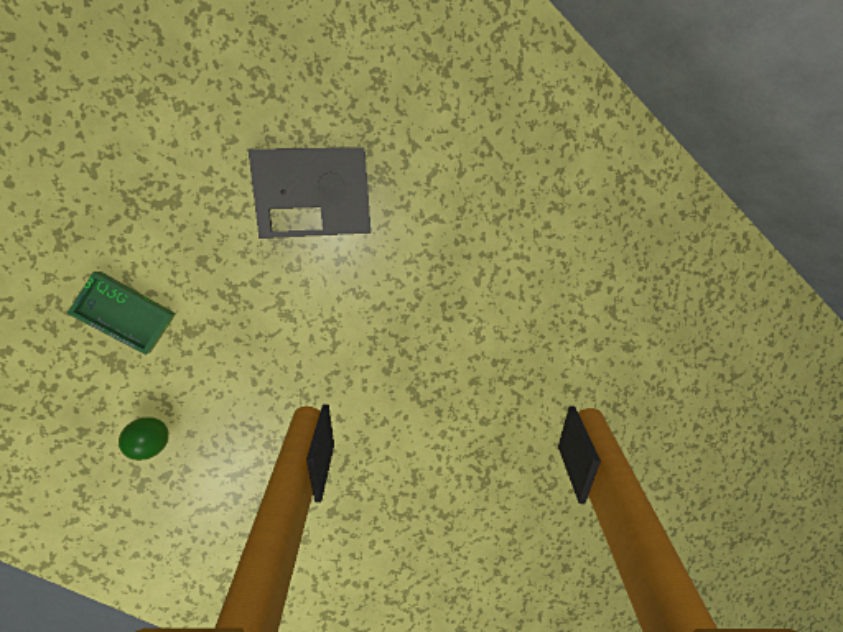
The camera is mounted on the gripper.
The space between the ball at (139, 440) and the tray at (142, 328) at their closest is 6.0 cm.
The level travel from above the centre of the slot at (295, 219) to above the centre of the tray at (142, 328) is 18.2 cm.
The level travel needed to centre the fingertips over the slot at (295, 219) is 11.2 cm.
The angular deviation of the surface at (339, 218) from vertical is 90 degrees.
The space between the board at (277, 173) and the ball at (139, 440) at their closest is 19.9 cm.
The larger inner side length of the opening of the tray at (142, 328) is 6.5 cm.
